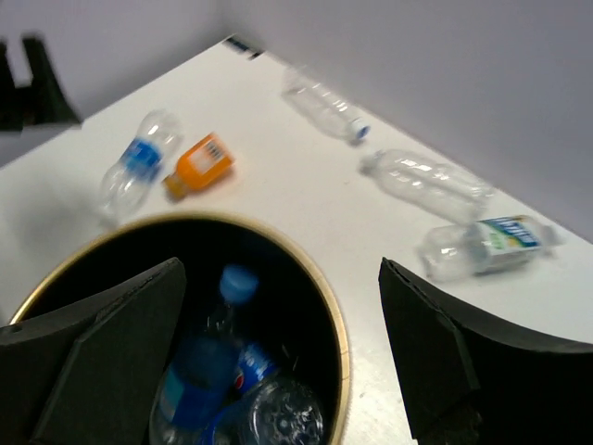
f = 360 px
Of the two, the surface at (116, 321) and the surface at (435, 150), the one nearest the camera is the surface at (116, 321).
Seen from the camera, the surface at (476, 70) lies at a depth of 52 cm.
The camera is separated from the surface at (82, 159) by 69 cm.
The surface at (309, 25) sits 69 cm from the camera.
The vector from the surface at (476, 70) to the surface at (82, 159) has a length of 69 cm.
